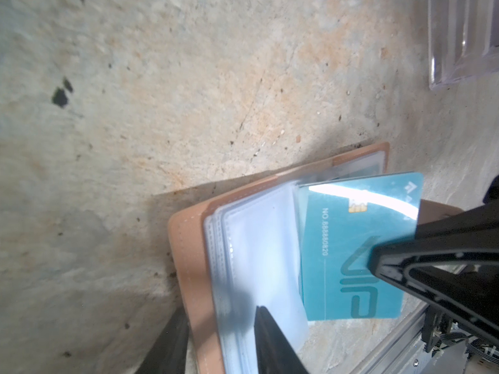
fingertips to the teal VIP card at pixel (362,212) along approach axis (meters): 0.03
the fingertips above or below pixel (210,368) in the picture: above
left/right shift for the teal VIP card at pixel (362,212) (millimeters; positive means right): 75
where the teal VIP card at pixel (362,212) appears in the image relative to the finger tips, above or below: above
